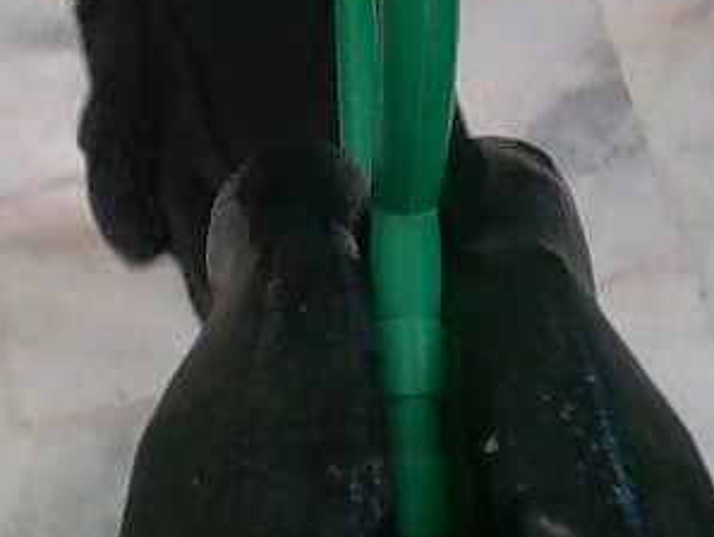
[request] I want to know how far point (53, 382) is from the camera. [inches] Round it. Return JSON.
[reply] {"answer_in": 31}
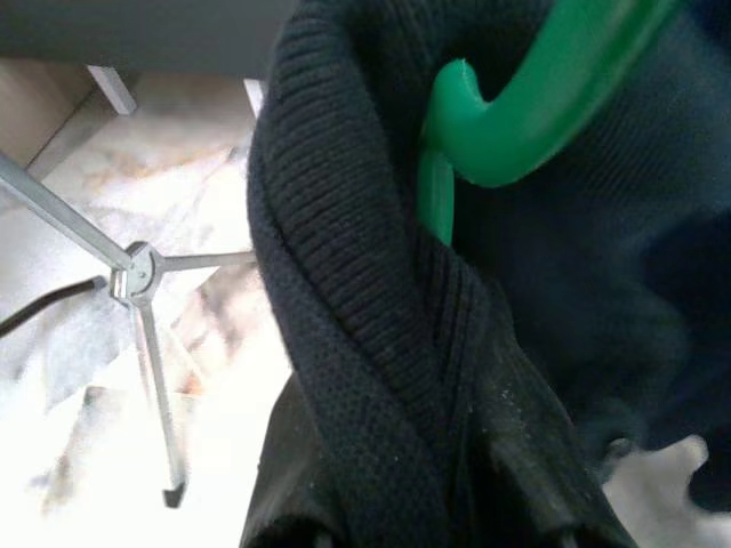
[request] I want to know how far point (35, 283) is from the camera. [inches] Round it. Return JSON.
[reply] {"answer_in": 35}
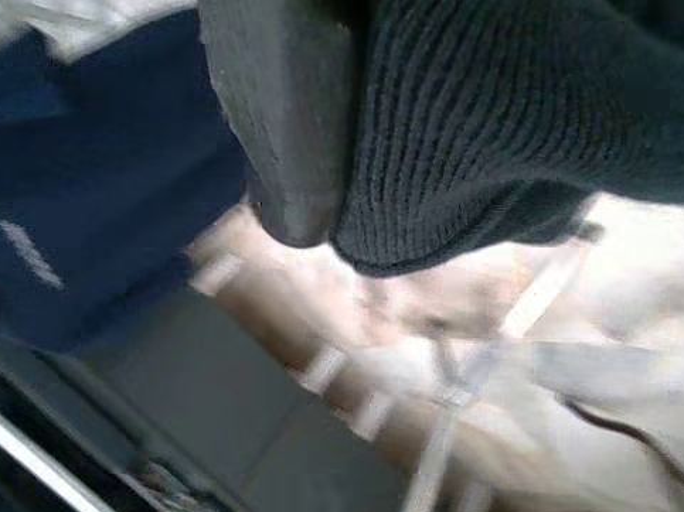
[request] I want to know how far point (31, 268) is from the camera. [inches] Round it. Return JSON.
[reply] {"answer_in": 29}
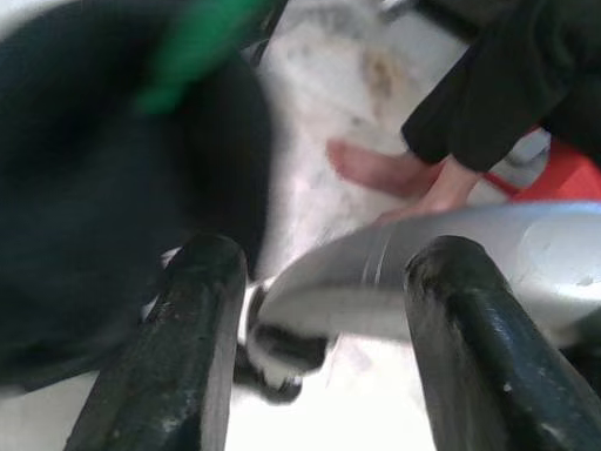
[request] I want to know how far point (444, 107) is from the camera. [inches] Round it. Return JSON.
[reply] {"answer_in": 38}
